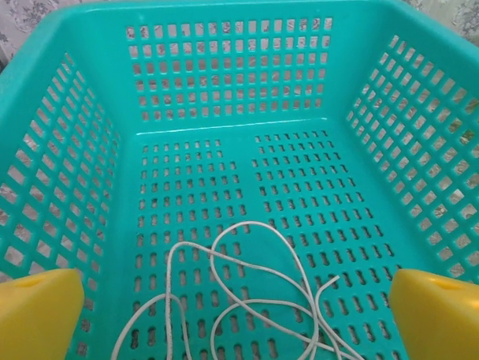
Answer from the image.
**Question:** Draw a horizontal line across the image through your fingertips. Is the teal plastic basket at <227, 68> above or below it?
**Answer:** above

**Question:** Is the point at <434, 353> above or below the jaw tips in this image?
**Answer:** below

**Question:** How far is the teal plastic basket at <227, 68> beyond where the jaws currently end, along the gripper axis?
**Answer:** 19.3 cm

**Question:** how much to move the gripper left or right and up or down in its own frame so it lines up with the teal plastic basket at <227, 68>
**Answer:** 0.6 cm to the left / 3.9 cm up

